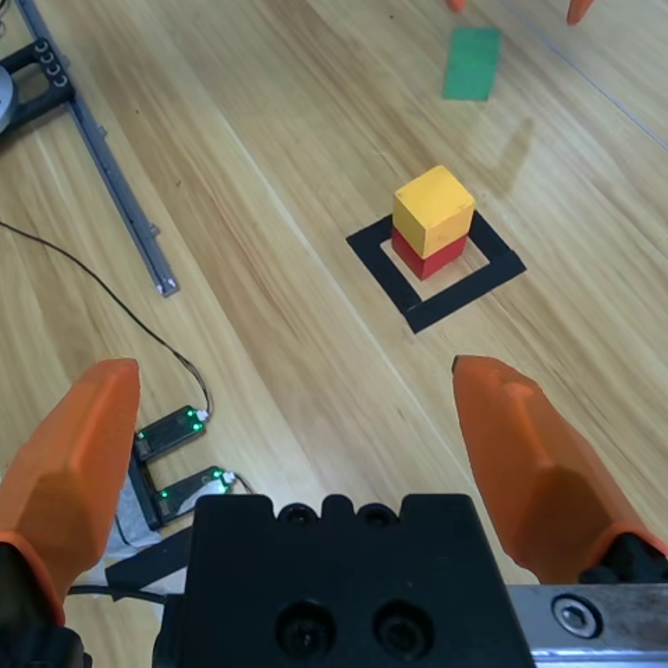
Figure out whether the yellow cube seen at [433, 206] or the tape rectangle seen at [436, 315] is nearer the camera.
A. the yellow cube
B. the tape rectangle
A
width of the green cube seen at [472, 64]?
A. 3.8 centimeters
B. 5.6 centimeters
A
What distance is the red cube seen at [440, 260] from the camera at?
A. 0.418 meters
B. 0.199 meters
A
